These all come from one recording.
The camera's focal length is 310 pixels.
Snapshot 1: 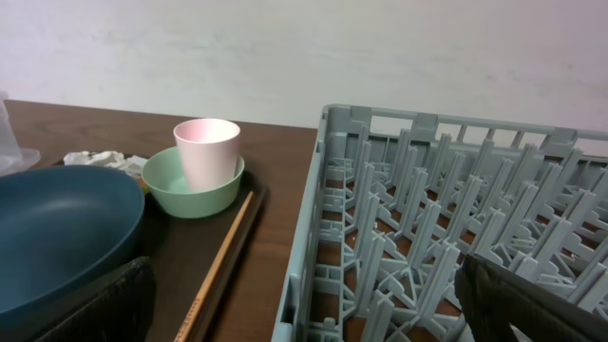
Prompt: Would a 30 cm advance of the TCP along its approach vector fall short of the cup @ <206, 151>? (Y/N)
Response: N

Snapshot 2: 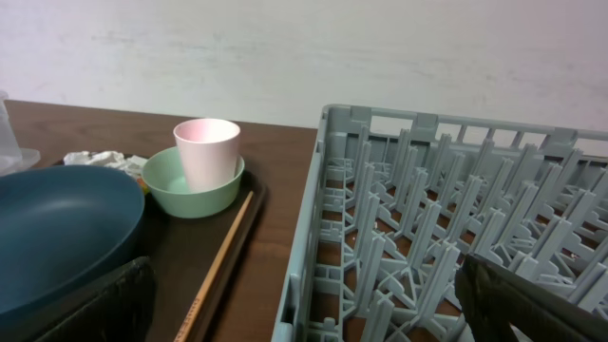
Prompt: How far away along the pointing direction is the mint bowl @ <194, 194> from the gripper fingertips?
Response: 21.6 cm

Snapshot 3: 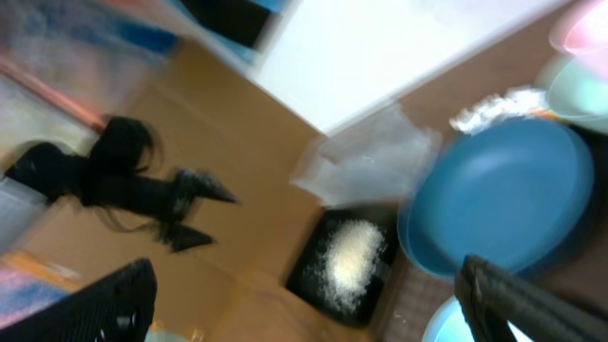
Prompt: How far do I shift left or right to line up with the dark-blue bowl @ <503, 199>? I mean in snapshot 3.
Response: right by 22.4 cm

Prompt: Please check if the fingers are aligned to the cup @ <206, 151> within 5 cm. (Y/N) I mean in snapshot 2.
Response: N

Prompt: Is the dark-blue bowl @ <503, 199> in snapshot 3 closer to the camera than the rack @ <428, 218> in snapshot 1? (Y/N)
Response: N

